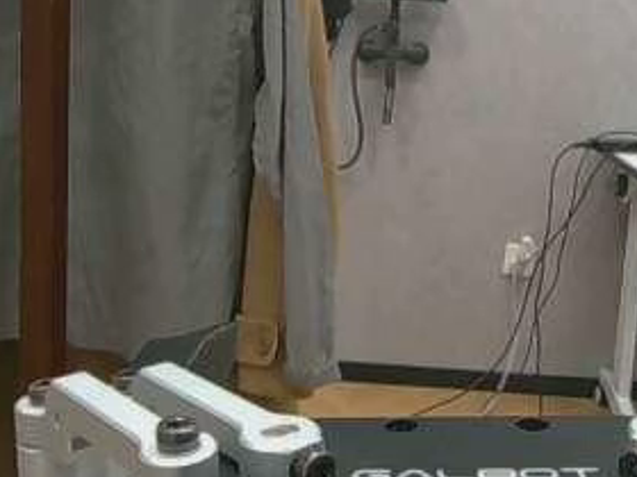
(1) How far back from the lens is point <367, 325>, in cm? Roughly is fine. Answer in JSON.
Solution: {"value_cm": 257}
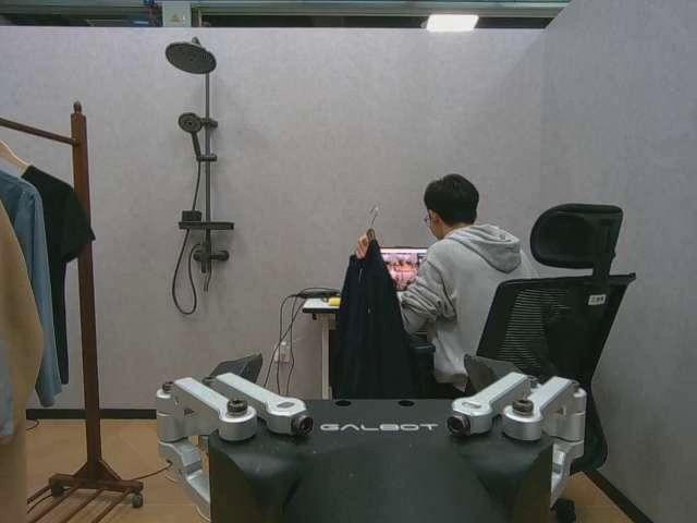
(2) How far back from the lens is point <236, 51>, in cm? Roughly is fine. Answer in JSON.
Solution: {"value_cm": 230}
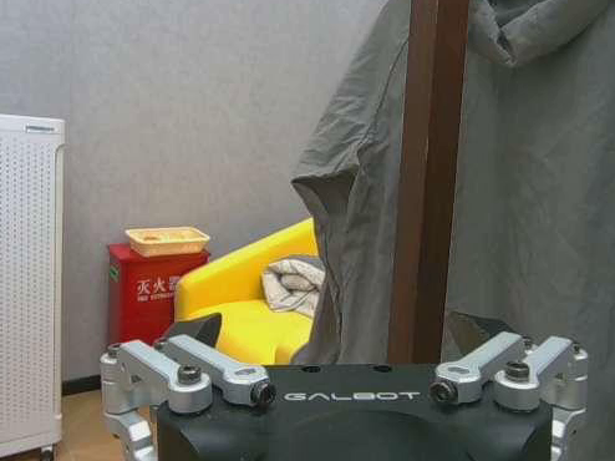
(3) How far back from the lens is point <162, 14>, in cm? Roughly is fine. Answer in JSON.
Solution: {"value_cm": 168}
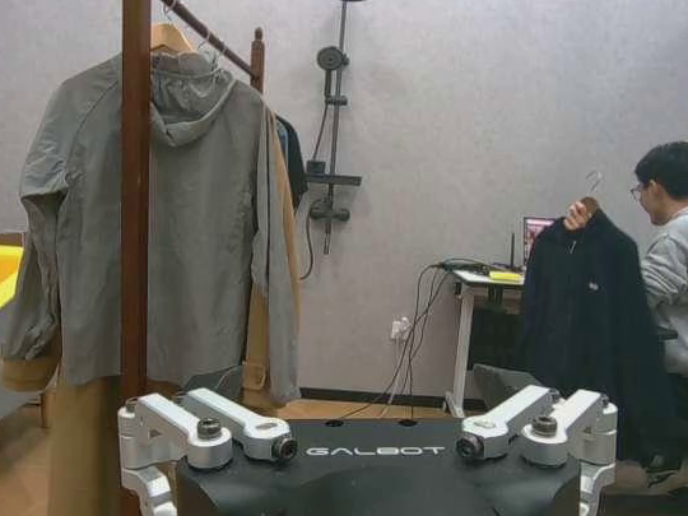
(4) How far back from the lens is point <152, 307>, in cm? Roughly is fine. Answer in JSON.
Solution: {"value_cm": 102}
